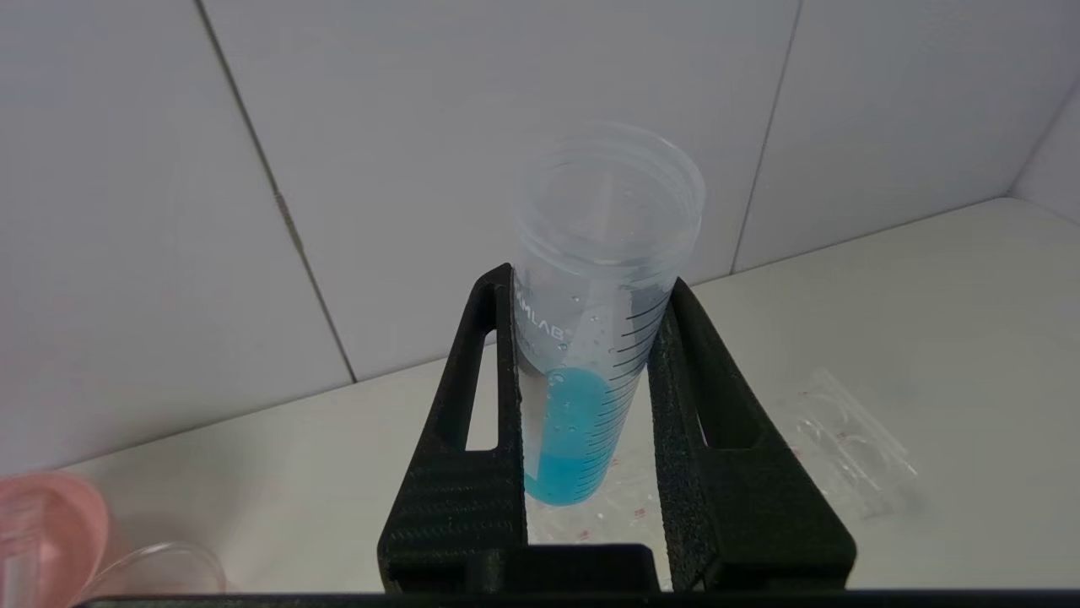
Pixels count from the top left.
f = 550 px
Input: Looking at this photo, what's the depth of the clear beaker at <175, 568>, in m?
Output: 0.384 m
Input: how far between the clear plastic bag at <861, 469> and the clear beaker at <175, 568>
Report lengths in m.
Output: 0.513 m
